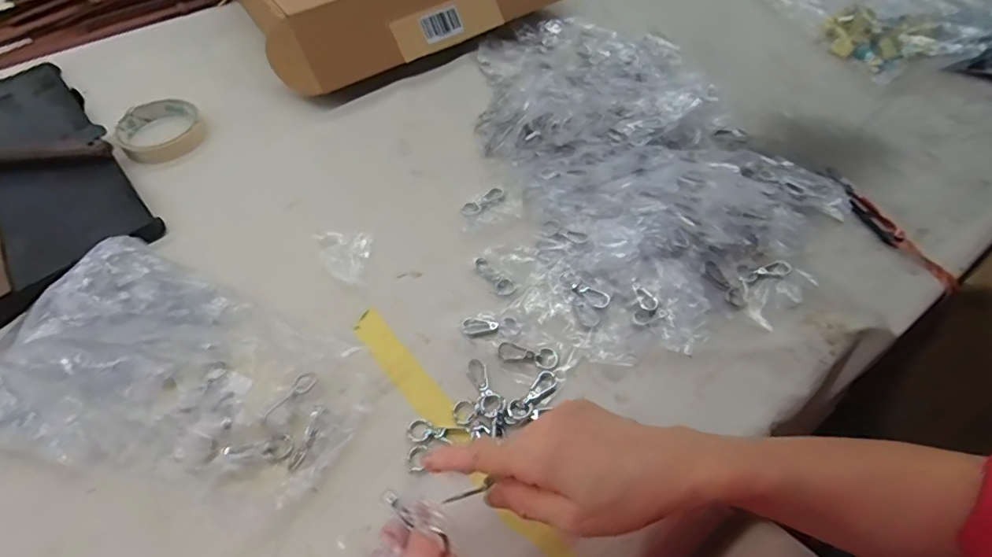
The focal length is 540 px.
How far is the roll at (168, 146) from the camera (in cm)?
57.9
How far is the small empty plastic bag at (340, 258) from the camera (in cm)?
47.5
